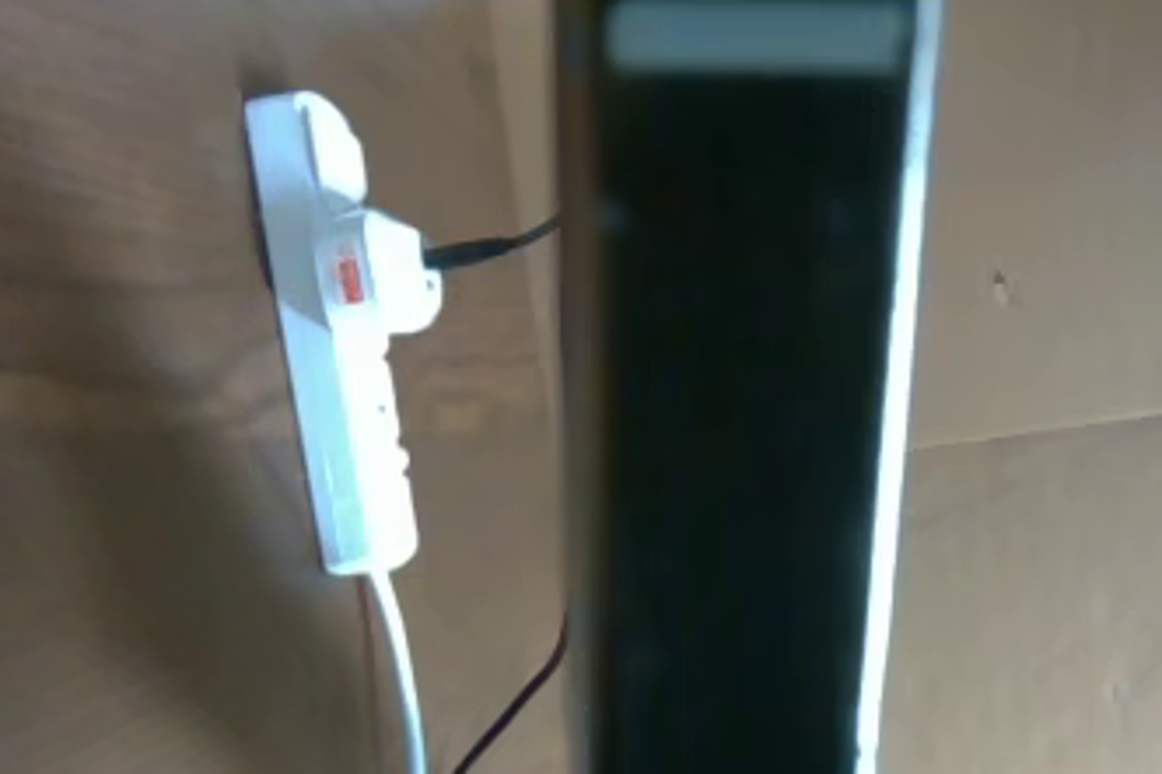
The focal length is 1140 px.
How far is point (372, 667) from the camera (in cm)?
54.7
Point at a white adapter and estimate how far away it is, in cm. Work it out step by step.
Pixel: (355, 281)
Edges: (324, 101), (405, 563)
Apparent span = √((405 − 324)² + (563 − 101)²) = 469 px
Actual span ≈ 21.3 cm
Distance from the camera = focal length × actual span / apparent span = 1140 × 21.3 / 469 = 51.8 cm
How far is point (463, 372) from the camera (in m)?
0.741
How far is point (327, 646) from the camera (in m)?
0.504
